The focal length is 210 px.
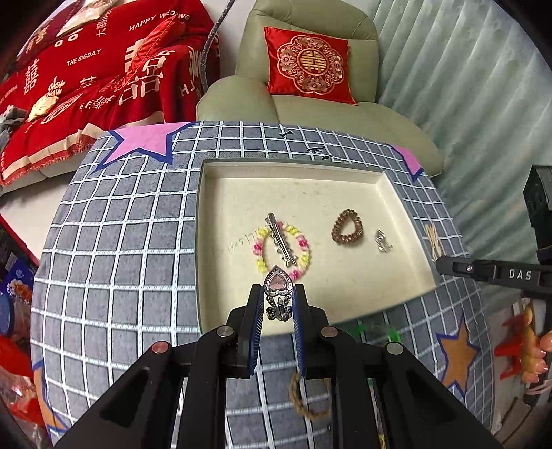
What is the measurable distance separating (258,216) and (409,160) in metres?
0.437

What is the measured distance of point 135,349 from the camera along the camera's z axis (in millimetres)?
152

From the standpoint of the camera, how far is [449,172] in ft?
2.244

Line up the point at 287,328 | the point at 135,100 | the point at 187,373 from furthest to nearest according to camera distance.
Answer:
the point at 135,100
the point at 287,328
the point at 187,373

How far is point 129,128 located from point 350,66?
1.012 m

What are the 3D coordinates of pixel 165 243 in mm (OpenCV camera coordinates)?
(-127, 8, 216)

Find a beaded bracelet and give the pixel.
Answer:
[303, 244]

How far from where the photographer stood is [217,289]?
202 millimetres

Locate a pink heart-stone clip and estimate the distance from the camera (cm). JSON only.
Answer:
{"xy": [278, 284], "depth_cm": 13.3}

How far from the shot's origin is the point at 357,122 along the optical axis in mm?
699

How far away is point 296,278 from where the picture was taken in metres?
0.222

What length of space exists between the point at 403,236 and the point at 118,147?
1.664ft

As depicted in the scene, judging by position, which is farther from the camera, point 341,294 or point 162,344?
point 341,294

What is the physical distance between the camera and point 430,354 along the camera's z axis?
0.203m

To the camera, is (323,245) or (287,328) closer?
(287,328)

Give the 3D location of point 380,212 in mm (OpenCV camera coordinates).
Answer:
(161, -37, 309)

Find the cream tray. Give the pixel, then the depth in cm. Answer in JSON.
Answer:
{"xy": [348, 293], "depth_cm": 22.7}

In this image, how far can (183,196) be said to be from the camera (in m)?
0.255

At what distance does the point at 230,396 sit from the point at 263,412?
0.113 ft

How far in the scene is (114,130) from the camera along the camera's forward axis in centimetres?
30.2
